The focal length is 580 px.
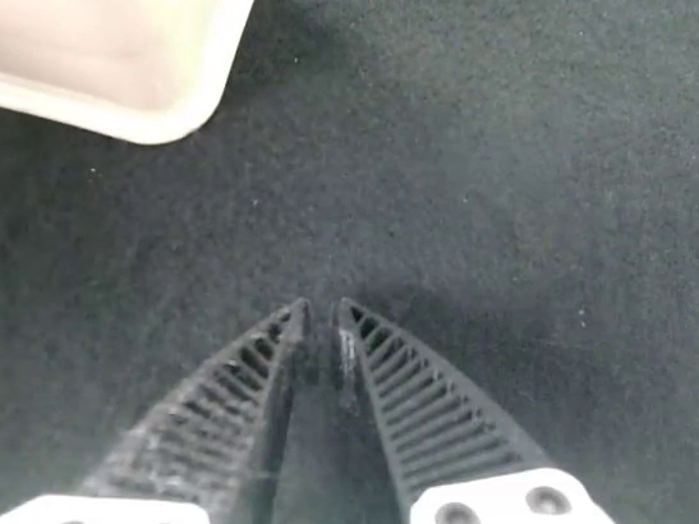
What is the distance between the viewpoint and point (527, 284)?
0.465 ft

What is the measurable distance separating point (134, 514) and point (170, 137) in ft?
0.30

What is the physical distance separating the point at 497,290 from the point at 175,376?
0.08m

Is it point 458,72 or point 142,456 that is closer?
point 142,456

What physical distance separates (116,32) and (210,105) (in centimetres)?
3.8

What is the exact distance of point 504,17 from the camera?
156 mm

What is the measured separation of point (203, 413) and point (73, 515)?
0.077 feet

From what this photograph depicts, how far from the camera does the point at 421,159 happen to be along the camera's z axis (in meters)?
0.15

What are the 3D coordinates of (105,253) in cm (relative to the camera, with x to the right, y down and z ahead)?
(-5.7, -0.2, 13.6)

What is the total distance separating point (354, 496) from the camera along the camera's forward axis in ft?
0.41

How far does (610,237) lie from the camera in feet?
0.48

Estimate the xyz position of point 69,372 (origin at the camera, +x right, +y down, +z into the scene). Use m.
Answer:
(-0.062, 0.024, 0.131)

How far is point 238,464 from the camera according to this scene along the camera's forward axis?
84 millimetres

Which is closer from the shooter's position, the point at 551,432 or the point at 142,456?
the point at 142,456

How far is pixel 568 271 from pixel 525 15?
0.234ft

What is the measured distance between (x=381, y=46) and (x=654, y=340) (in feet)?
0.33

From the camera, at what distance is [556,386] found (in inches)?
5.41

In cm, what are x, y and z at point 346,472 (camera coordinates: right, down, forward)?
(-0.1, 4.4, 12.5)

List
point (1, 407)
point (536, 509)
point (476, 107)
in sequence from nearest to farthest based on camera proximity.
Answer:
1. point (536, 509)
2. point (1, 407)
3. point (476, 107)

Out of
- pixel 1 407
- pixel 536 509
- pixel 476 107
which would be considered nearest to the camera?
pixel 536 509

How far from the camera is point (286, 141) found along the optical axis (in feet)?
0.47

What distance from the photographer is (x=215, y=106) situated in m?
0.14

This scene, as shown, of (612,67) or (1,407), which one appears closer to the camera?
(1,407)
